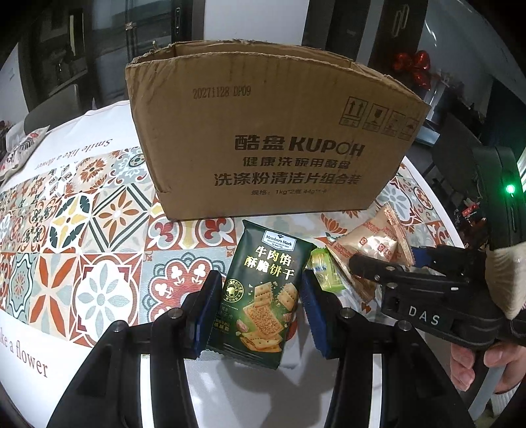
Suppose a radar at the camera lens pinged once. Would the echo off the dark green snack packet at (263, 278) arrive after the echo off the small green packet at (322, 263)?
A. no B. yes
A
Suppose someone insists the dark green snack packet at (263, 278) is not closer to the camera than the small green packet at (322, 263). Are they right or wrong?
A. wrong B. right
A
